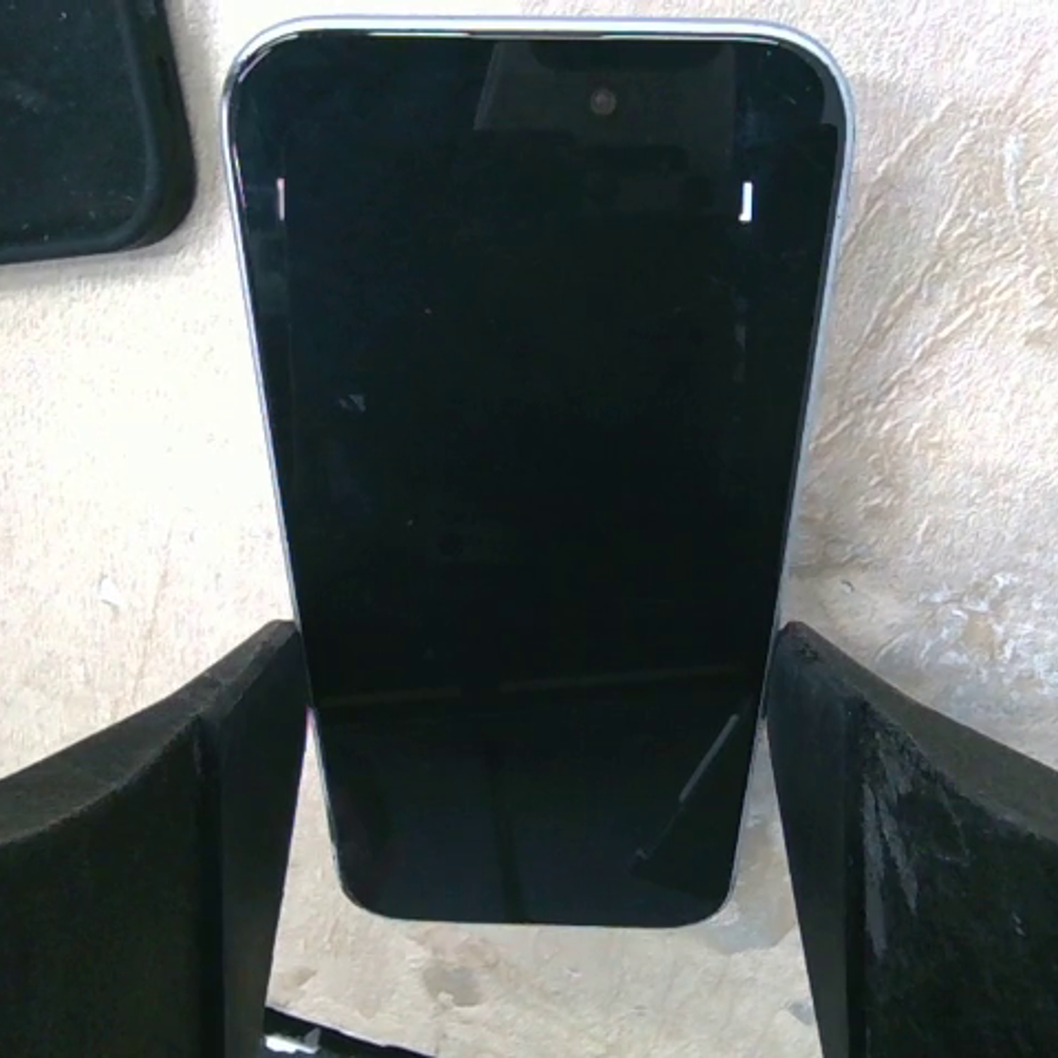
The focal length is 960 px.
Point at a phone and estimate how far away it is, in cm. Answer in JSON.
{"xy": [543, 192], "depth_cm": 10.9}
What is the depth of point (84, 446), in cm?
18.0
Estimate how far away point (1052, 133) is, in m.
0.13
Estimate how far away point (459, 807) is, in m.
0.16
